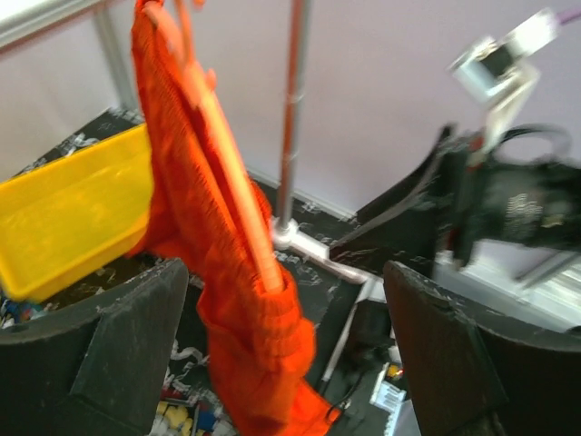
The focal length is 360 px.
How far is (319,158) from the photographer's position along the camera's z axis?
0.76 metres

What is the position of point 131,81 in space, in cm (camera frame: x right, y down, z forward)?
(-39.0, -34.0, 85.2)

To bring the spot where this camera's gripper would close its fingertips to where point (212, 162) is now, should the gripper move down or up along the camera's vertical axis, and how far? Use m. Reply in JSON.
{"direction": "up", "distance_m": 0.066}

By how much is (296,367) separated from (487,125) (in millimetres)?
198

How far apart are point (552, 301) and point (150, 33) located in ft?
2.72

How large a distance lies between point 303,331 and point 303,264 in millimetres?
472

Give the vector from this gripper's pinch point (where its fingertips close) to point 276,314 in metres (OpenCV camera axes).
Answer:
(-0.007, 0.033, 0.049)

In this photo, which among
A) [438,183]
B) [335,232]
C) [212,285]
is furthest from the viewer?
[335,232]

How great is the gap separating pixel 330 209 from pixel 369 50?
1.117 ft

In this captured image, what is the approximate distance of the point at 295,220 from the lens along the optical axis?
2.470 ft

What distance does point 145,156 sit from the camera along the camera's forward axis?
0.81 metres

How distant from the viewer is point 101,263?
630 mm

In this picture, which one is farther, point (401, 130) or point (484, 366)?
point (401, 130)

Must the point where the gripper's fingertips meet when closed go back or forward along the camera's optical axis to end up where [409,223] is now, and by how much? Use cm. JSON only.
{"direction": "forward", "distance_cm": 8.3}

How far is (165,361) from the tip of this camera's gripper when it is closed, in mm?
58

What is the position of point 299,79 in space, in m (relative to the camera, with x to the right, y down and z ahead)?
(0.008, -0.158, 0.392)

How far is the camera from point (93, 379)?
0.07 metres

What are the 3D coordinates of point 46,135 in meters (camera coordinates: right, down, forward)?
(-0.537, -0.187, 0.766)

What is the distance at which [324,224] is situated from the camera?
0.76 m

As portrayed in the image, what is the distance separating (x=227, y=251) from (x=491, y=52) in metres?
0.21

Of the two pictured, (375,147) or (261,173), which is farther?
(261,173)

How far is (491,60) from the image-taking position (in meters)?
0.22

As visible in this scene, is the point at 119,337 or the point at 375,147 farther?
the point at 375,147

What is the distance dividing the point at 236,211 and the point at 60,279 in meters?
0.52

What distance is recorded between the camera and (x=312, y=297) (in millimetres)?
658

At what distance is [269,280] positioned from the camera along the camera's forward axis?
0.20 metres

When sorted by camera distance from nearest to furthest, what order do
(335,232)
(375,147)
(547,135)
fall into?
(547,135), (375,147), (335,232)
